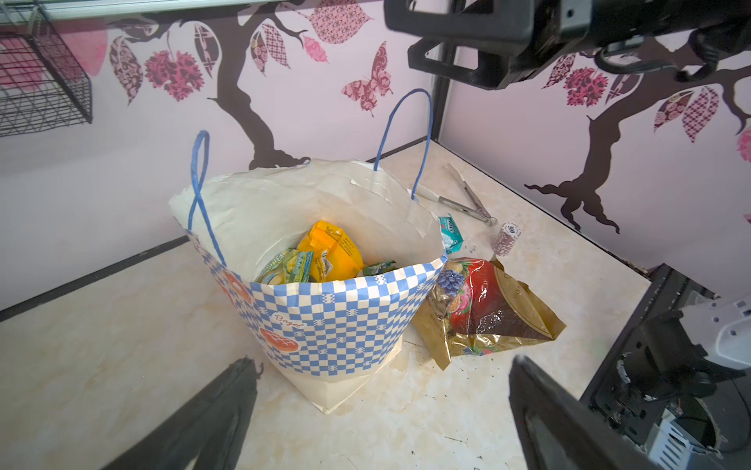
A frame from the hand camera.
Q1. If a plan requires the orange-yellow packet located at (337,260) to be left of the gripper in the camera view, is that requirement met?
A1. yes

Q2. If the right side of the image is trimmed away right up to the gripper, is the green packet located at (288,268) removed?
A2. no

